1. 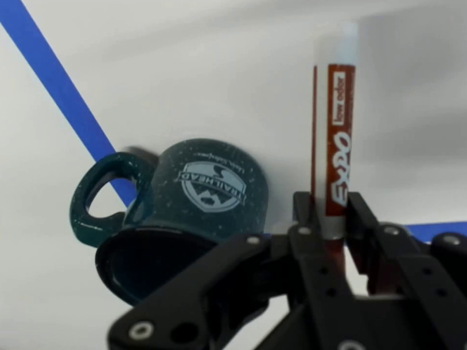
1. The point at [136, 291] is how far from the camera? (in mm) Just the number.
247
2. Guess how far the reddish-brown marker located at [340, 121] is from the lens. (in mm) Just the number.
144
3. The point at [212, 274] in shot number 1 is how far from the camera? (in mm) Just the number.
103
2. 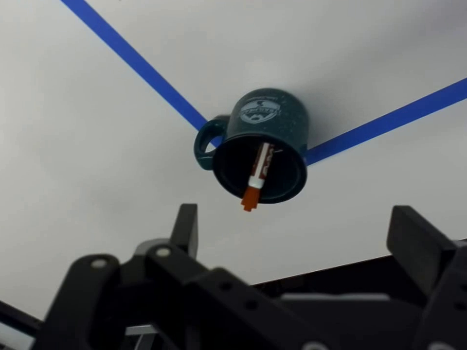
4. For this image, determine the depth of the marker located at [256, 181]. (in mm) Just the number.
401
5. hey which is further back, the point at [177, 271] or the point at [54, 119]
point at [54, 119]
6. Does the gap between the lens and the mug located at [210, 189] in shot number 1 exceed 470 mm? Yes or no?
no
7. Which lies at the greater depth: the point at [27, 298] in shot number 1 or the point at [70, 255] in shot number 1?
point at [27, 298] in shot number 1
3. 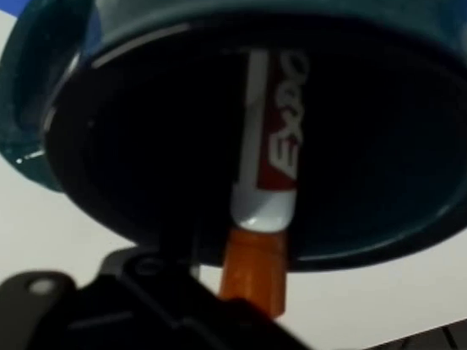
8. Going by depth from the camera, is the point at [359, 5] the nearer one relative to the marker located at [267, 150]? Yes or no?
yes
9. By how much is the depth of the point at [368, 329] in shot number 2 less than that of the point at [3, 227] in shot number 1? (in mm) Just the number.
316
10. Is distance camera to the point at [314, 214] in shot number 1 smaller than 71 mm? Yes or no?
no
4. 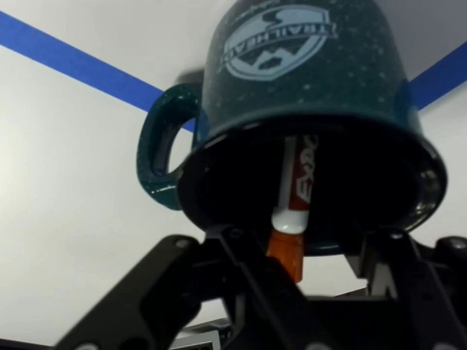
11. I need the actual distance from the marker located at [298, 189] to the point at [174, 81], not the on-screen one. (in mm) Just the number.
109
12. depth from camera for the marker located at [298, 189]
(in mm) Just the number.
159
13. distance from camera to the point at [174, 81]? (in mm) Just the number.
218
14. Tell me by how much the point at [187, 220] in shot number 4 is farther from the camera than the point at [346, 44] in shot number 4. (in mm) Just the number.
254
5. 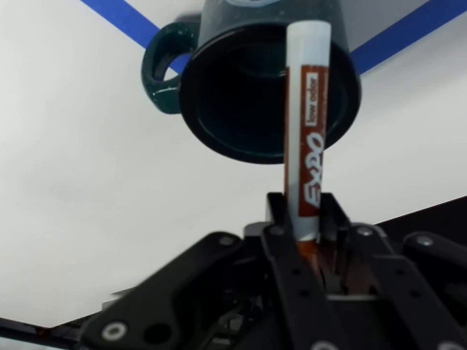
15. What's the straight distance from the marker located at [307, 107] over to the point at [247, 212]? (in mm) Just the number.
370
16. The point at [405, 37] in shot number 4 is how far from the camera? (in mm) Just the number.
187
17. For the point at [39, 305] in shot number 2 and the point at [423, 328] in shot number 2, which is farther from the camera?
point at [39, 305] in shot number 2
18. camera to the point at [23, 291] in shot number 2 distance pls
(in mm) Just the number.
1166
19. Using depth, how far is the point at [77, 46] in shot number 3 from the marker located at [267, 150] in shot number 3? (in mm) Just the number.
83
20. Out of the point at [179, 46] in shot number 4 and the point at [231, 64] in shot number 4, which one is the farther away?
point at [179, 46] in shot number 4
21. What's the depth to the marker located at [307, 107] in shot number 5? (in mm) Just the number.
142
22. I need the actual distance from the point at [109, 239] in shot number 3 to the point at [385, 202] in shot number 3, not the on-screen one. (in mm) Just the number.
269
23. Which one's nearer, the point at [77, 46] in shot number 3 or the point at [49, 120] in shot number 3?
point at [49, 120] in shot number 3
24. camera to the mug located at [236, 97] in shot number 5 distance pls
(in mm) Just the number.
253
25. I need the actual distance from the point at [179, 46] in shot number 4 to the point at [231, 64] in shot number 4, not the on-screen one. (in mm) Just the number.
72
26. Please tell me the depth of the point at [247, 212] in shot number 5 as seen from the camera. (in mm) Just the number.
504
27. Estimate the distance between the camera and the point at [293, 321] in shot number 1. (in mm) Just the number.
87
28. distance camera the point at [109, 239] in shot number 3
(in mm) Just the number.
405
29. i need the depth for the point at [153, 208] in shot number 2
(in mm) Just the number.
650
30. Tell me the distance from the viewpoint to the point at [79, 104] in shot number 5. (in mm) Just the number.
348
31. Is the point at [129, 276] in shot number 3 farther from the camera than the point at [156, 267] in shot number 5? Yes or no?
no
